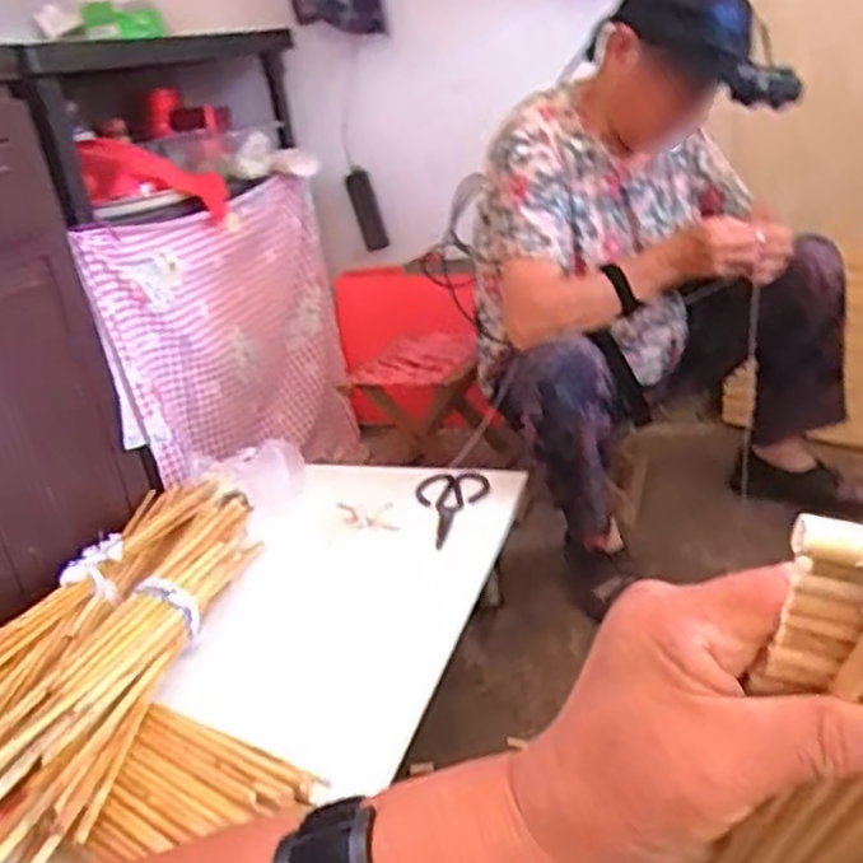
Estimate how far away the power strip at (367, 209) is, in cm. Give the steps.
Endpoints: (352, 166), (380, 250)
Actual size ≈ 18.2 cm
Size in the image = √((380 − 352)² + (250 − 166)²) = 89 px
Focal length ≈ 860 px
Distance from the camera = focal length × actual size ÷ size in the image = 860 × 18.2 ÷ 89 = 175.9 cm
